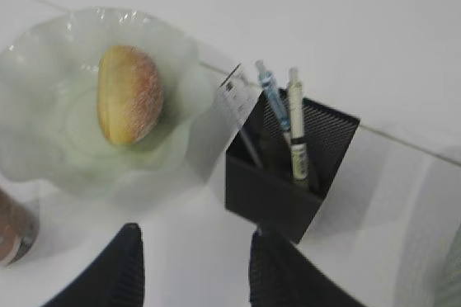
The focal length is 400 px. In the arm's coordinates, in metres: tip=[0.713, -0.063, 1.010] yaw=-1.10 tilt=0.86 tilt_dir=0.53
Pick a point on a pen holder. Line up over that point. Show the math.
Pen holder: at (261, 195)
Going straight down, the gripper lands at: (208, 298)
Gap right in the image ≈ 0.042 m
Gap up in the image ≈ 0.065 m
Image right, in the arm's axes = (cos(yaw), sin(yaw)) = (cos(-1.10), sin(-1.10)) = (0.454, -0.891)
Image up, in the arm's axes = (-sin(yaw), cos(yaw)) = (0.891, 0.454)
Move = gap right × image right + gap up × image up = 0.042 × (0.454, -0.891) + 0.065 × (0.891, 0.454) = (0.077, -0.008) m
Target = tip + move = (0.713, -0.063) + (0.077, -0.008) = (0.790, -0.071) m
Length of the move = √(0.077² + (-0.008)²) = 0.077 m
Lined up before the move (within 0.02 m)? 0.077 ≥ 0.02, so no
